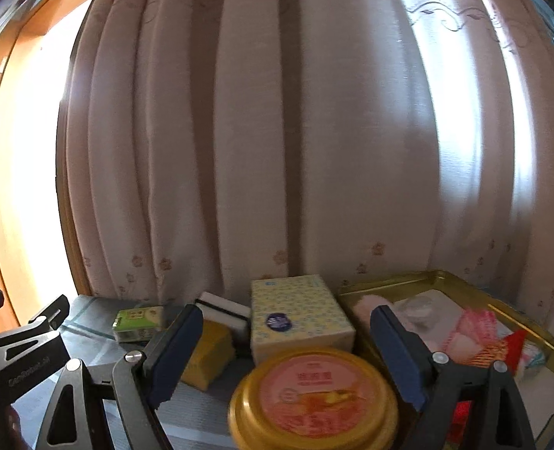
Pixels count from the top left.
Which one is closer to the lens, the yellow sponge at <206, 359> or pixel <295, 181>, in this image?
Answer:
yellow sponge at <206, 359>
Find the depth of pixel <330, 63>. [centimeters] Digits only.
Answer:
23.6
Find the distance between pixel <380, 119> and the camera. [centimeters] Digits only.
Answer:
24.9
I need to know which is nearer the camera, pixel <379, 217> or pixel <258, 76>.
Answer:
pixel <258, 76>
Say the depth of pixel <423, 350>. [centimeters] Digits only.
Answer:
6.5
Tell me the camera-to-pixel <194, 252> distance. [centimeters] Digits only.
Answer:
30.0
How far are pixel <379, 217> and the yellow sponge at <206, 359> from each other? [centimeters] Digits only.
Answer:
25.5
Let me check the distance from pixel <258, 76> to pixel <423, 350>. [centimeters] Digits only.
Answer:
28.2
